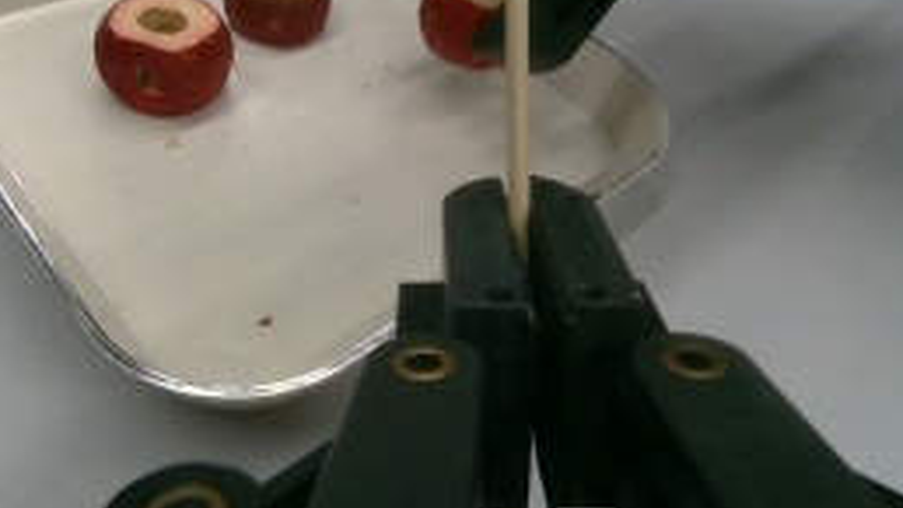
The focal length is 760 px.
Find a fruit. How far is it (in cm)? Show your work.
Location: (166, 43)
Edges: (96, 52), (232, 52)
Size in the image = 232 − 96 = 136 px
Actual size ≈ 3.0 cm
Distance = focal length × actual size ÷ size in the image = 760 × 3.0 ÷ 136 = 16.8 cm
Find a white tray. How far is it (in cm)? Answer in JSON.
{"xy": [232, 225], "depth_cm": 16.6}
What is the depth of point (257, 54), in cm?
20.7
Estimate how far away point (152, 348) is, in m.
0.143
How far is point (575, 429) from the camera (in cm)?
7.5
